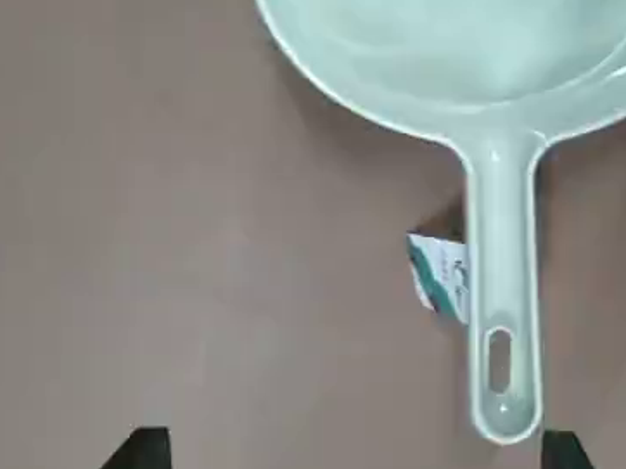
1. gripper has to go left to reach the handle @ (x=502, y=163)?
No.
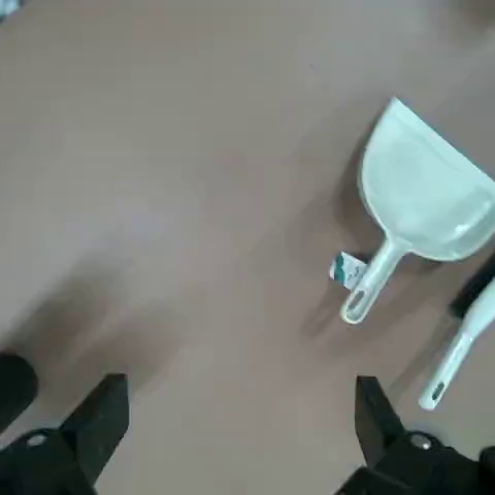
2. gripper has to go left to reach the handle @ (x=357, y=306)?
No.
